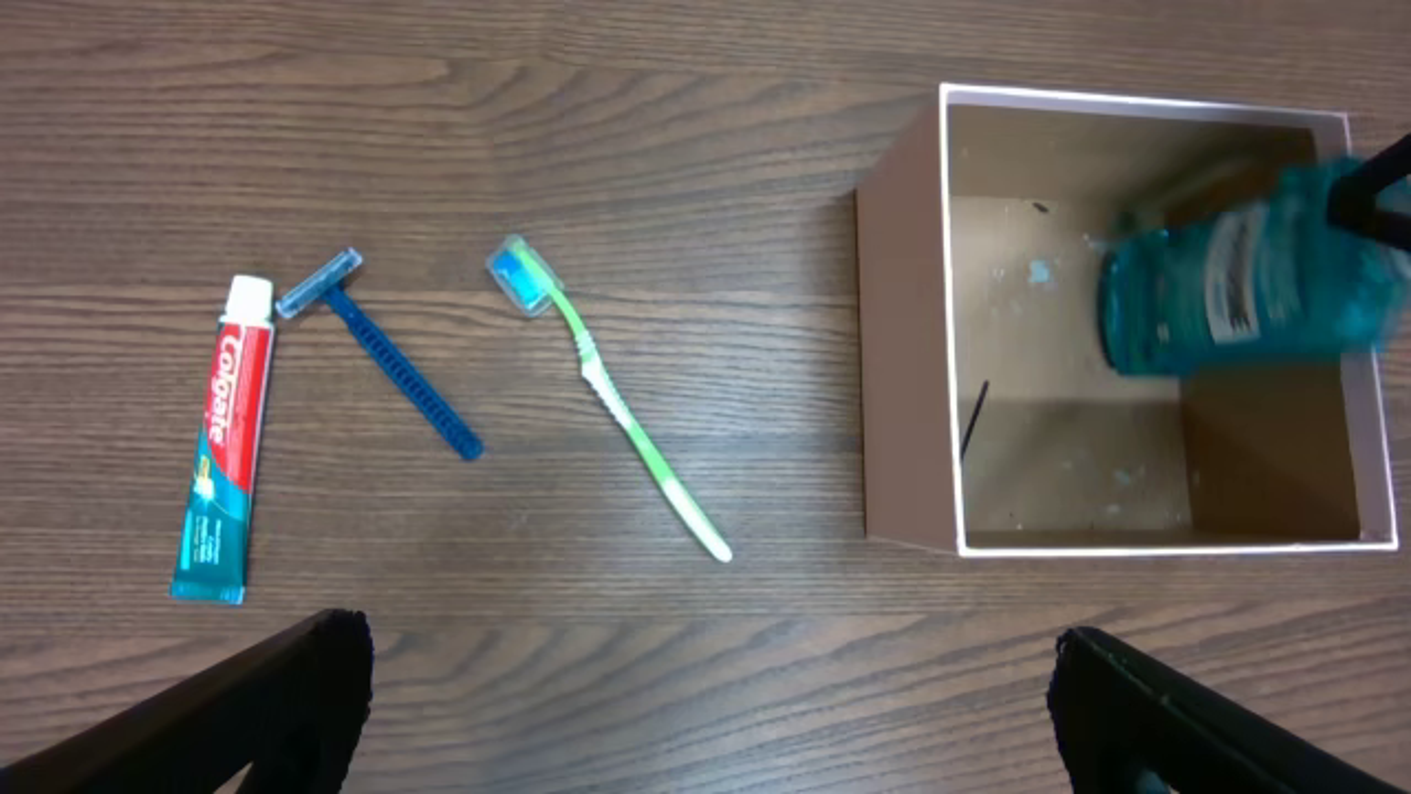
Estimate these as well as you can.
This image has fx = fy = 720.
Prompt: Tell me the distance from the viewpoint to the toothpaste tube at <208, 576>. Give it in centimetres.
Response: 31.1cm

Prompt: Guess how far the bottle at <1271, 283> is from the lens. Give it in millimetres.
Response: 289mm

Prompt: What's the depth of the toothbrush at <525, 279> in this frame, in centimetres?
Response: 34.5cm

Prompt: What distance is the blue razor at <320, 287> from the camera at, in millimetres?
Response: 328mm

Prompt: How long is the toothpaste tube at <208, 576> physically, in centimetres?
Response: 14.4cm

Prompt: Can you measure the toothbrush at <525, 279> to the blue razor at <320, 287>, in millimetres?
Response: 93mm

